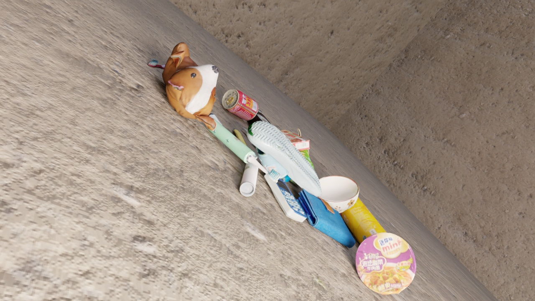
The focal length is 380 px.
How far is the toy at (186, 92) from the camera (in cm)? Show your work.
Edge pixels: (179, 43), (213, 129)
Real size parallel to the image plane ≈ 18.8 cm
Size in pixels = √((213 − 179)² + (129 − 43)²) = 92 px
Distance from the camera = focal length × real size ÷ size in pixels = 380 × 18.8 ÷ 92 = 77.7 cm
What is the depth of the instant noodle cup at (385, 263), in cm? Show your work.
Edge pixels: (385, 232), (385, 294)
Real size parallel to the image plane ≈ 12.2 cm
Size in pixels = 294 − 232 = 62 px
Distance from the camera = focal length × real size ÷ size in pixels = 380 × 12.2 ÷ 62 = 74.8 cm
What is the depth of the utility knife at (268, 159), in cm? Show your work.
Edge pixels: (247, 128), (288, 181)
Real size parallel to the image plane ≈ 16.8 cm
Size in pixels = √((288 − 247)² + (181 − 128)²) = 67 px
Distance from the camera = focal length × real size ÷ size in pixels = 380 × 16.8 ÷ 67 = 95.3 cm
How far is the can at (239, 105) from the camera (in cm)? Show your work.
Edge pixels: (223, 94), (256, 115)
Real size parallel to the image plane ≈ 11.0 cm
Size in pixels = √((256 − 223)² + (115 − 94)²) = 39 px
Distance from the camera = focal length × real size ÷ size in pixels = 380 × 11.0 ÷ 39 = 107.2 cm
